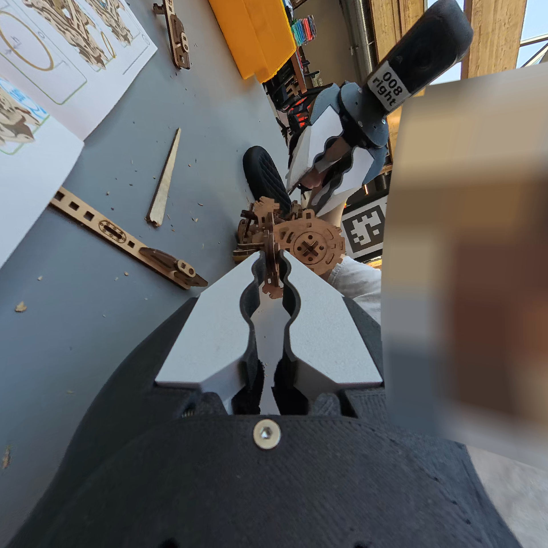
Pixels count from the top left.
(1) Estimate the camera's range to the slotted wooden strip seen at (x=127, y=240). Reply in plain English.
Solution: I'd say 11.9 cm.
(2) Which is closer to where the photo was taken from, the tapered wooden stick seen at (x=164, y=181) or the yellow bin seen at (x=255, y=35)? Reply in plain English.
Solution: The tapered wooden stick sits closer.
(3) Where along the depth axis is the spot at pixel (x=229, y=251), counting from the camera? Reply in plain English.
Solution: Maybe 21.6 cm.
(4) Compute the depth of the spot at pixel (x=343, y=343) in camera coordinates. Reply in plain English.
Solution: 7.5 cm, roughly.
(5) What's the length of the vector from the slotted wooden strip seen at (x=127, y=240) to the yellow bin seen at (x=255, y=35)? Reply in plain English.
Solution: About 45.7 cm.
